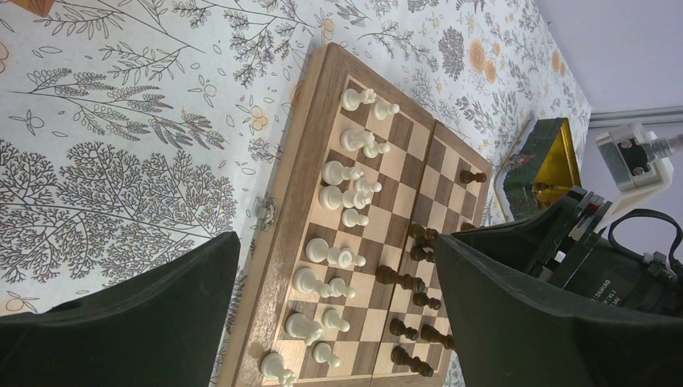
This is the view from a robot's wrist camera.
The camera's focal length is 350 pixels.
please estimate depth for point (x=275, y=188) 26.7 centimetres
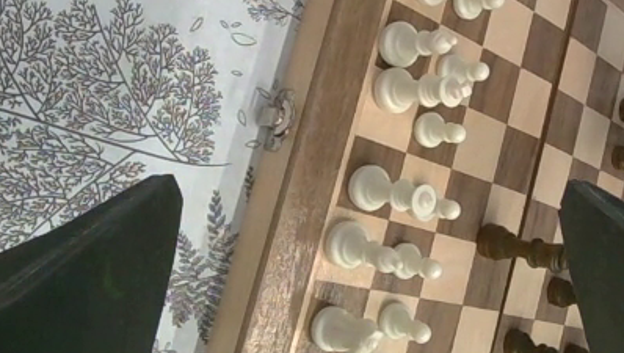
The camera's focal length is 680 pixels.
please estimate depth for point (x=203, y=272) 28.0 centimetres
